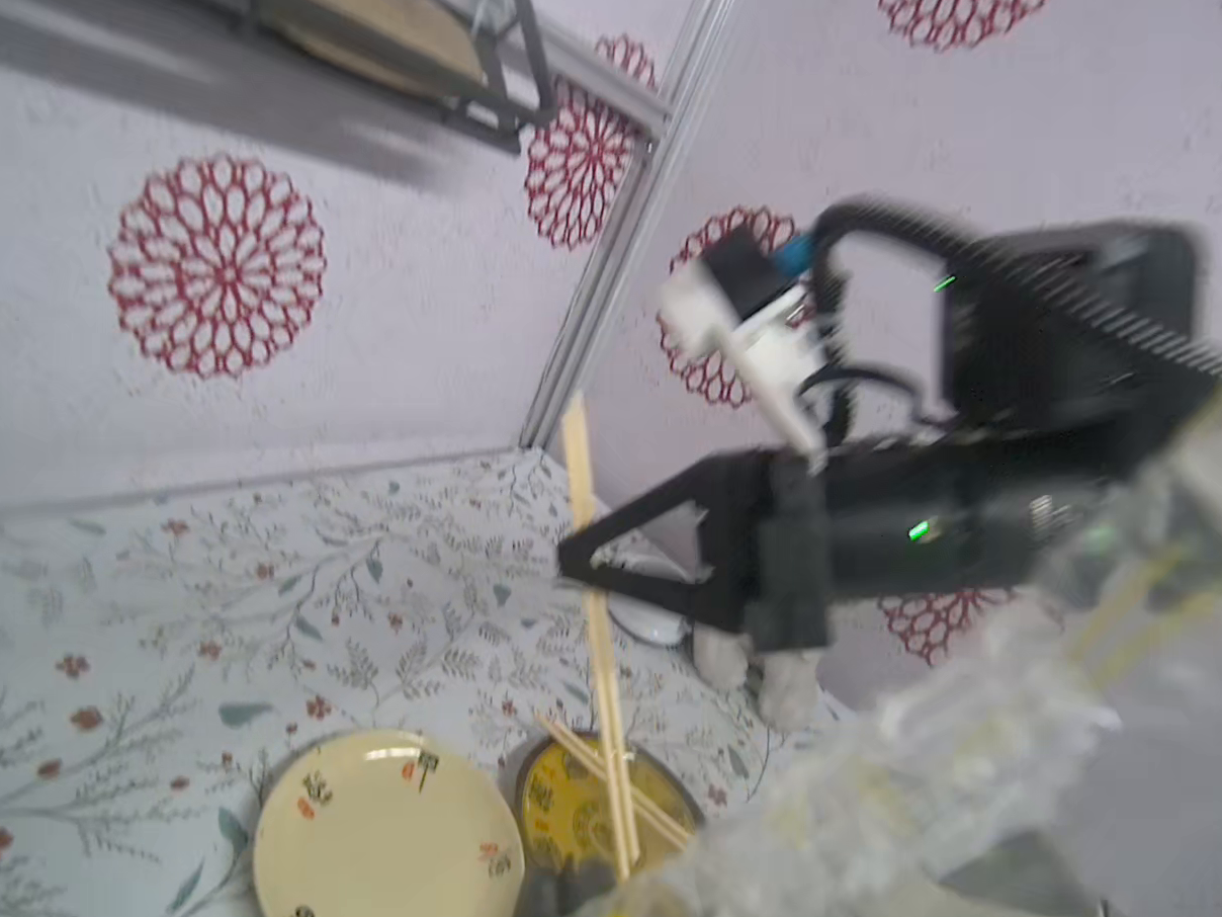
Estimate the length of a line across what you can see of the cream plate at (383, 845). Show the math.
Physical size ~ 15.0 cm
Edges: (254, 850), (522, 861)
Size in the image = sqrt((522 - 254)**2 + (861 - 850)**2) = 268 px
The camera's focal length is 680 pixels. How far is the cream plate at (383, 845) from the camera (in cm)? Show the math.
Distance from the camera = focal length * physical size / size in the image = 680 * 15.0 / 268 = 38.1 cm
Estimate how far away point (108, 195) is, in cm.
44.8
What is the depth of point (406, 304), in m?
0.675
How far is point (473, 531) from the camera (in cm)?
68.5
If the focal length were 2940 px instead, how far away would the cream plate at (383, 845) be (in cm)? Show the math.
Distance from the camera = focal length * physical size / size in the image = 2940 * 15.0 / 268 = 164.6 cm
